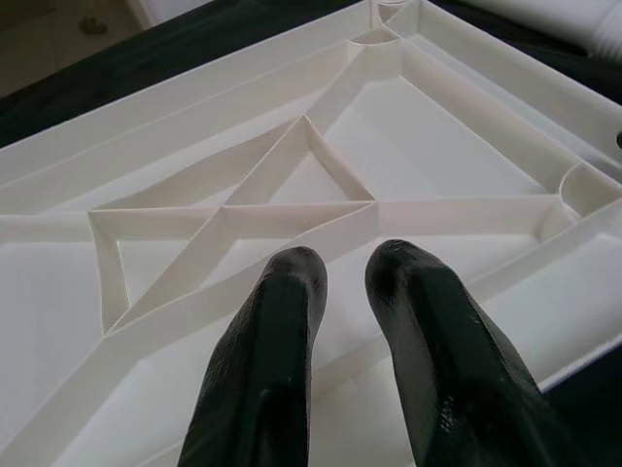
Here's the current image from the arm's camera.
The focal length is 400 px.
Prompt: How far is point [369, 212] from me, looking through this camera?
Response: 17.7 centimeters.

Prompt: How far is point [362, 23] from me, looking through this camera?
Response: 26.1 centimeters.

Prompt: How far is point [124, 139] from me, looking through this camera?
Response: 22.1 centimeters.

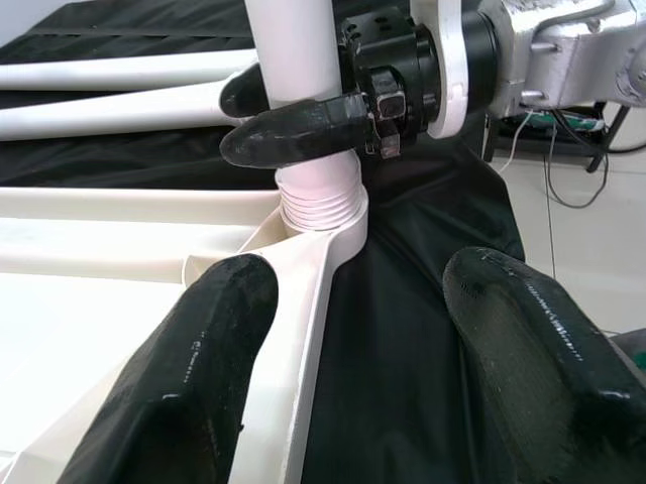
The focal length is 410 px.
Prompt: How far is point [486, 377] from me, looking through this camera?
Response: 8.3 centimeters.

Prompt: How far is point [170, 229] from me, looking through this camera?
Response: 28.9 centimeters.

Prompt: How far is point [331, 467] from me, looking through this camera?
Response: 19.0 centimeters.

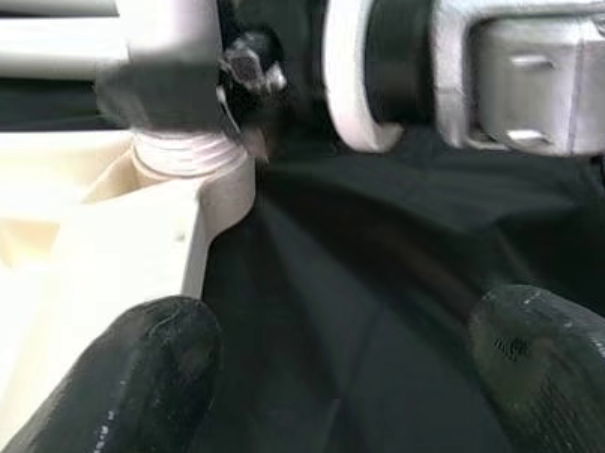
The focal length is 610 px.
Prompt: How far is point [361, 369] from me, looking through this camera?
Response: 22.2 centimeters.

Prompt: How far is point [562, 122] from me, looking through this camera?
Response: 18.2 centimeters.

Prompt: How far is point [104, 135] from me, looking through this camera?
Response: 27.9 centimeters.

